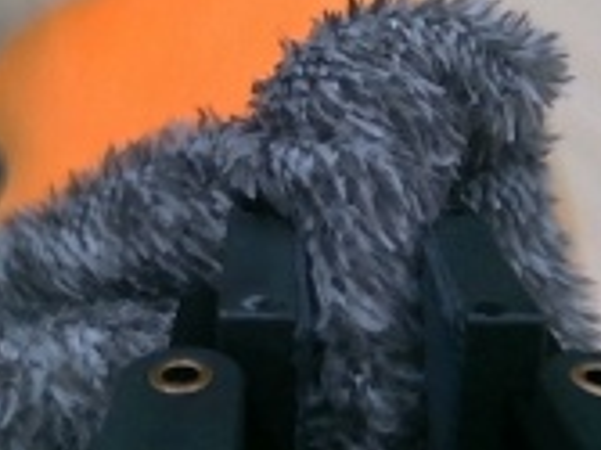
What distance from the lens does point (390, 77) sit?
89mm

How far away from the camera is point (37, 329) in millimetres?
86

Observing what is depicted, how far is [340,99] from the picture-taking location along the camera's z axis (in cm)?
8.8

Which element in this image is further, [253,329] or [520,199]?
[520,199]

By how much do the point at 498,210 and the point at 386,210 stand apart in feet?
0.062

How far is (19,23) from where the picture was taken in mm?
285

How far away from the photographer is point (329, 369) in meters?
0.083

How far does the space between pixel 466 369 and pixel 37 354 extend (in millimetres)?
44

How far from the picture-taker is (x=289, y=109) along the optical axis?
0.088 m

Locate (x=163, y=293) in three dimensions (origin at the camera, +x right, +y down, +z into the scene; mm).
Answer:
(-16, 8, 91)

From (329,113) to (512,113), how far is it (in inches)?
0.89

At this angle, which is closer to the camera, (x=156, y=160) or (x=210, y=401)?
(x=210, y=401)

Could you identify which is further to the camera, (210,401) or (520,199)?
(520,199)

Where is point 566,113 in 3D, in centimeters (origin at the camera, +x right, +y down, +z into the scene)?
(9.5, -4.0, 28.3)

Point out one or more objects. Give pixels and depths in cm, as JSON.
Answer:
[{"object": "cloth", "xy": [368, 178], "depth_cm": 8.4}]

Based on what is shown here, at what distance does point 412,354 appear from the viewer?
8.4 centimetres

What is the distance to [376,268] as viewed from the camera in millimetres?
84
